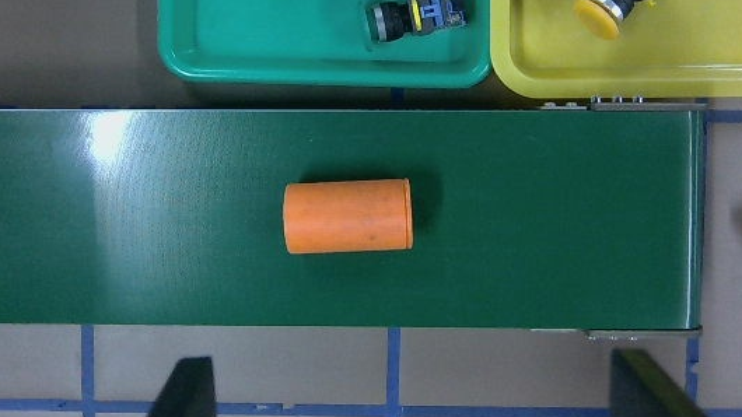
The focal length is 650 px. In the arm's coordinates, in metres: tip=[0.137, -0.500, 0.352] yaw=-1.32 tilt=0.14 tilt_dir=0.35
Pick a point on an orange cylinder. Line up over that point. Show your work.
Orange cylinder: pixel (364, 216)
Going straight down, the gripper lands at: (386, 233)
Gap right in the image ≈ -0.014 m
Gap up in the image ≈ 0.011 m
Image right, in the arm's axes = (cos(yaw), sin(yaw)) = (cos(-1.32), sin(-1.32)) = (0.248, -0.969)
Image up, in the arm's axes = (-sin(yaw), cos(yaw)) = (0.969, 0.248)
Move = gap right × image right + gap up × image up = -0.014 × (0.248, -0.969) + 0.011 × (0.969, 0.248) = (0.007, 0.016) m
Goal = tip + move = (0.137, -0.500) + (0.007, 0.016) = (0.144, -0.484) m
Length of the move = √(0.007² + 0.016²) = 0.017 m
Lined up to begin with (within 0.02 m)? 0.017 < 0.02, so yes
